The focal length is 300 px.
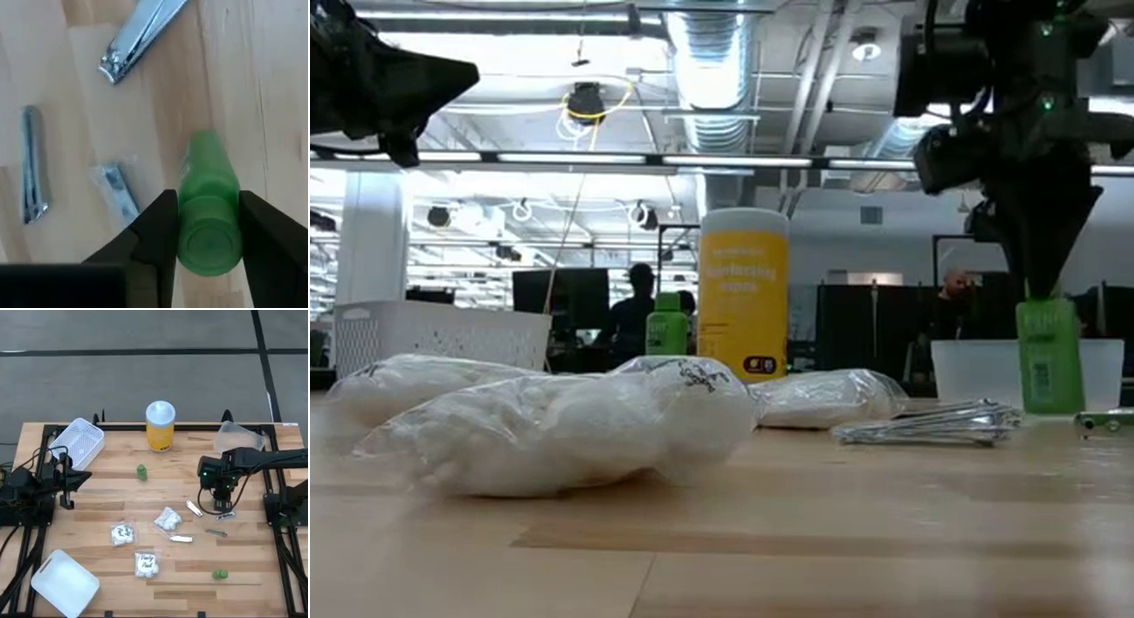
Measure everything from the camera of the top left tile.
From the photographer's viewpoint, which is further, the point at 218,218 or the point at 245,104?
the point at 245,104

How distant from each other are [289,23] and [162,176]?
0.385 ft

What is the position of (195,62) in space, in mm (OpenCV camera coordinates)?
(25, -54, 176)

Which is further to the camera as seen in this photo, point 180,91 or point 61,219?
point 61,219

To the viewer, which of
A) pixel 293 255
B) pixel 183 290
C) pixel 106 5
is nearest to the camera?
pixel 293 255

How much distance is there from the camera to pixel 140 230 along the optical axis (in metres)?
0.074

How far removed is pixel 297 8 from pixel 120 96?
4.43 inches

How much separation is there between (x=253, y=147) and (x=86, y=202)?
118 millimetres

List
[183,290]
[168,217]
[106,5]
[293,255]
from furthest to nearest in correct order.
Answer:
[183,290]
[106,5]
[168,217]
[293,255]

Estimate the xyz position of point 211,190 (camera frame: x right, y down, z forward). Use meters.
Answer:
(0.019, 0.012, 0.100)

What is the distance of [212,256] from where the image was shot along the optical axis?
0.085m

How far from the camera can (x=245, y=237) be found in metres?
0.089

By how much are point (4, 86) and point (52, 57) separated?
38mm

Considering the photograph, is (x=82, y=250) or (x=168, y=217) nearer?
(x=168, y=217)

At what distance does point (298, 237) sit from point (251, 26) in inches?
5.33

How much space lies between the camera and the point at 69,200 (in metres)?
0.215

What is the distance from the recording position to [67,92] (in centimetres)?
19.5

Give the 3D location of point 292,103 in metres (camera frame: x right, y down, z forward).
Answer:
(0.082, -0.030, 0.173)

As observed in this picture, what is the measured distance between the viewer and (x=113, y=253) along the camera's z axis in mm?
63

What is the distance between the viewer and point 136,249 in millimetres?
65

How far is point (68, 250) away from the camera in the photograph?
8.91 inches

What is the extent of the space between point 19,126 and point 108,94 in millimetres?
65

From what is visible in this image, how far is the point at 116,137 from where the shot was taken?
19.7 centimetres
